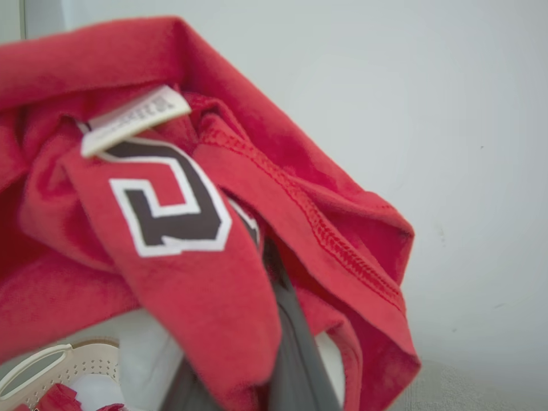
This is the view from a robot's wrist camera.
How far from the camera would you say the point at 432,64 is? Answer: That's 464 millimetres.
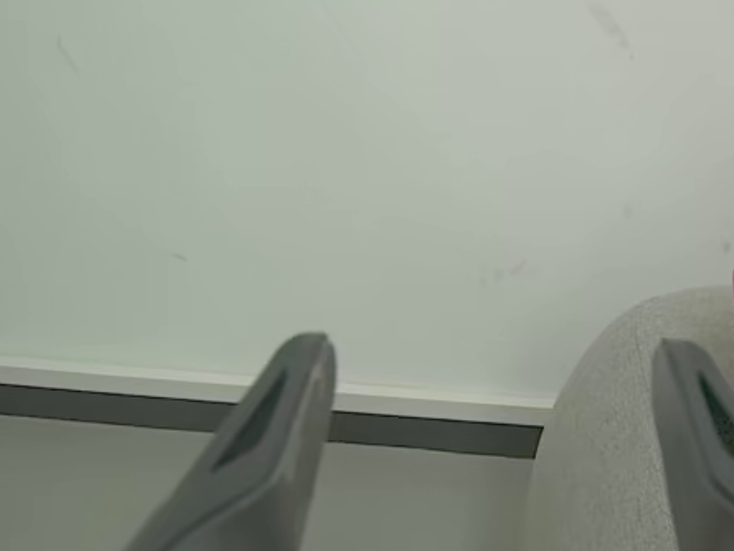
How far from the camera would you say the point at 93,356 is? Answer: That's 835 millimetres.
